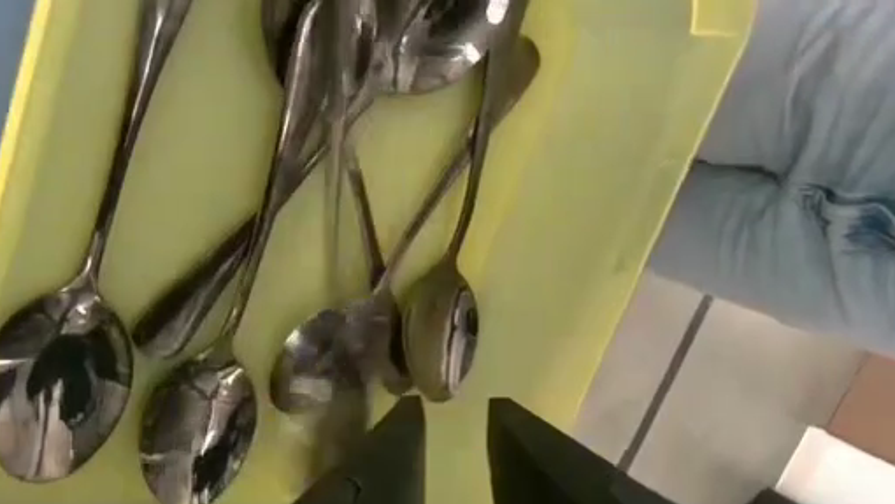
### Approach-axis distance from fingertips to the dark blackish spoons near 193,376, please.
Still 8.0 cm.

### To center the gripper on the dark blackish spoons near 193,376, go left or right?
Left, as far as I can tell.

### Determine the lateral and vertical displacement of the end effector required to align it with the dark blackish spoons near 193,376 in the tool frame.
It's 8.4 cm to the left and 2.9 cm down in the gripper's frame.

